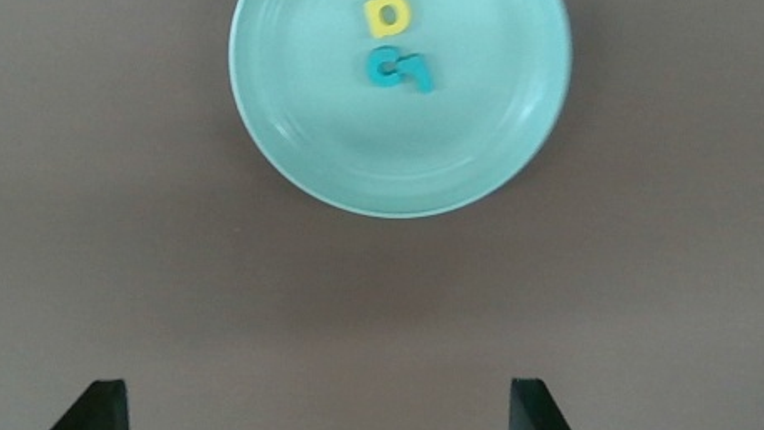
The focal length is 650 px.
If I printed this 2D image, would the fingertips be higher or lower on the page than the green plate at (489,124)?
lower

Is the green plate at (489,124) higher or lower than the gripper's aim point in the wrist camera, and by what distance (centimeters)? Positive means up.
5.6

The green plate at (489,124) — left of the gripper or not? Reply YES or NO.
NO

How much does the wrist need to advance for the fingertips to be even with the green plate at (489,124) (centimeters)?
24.8

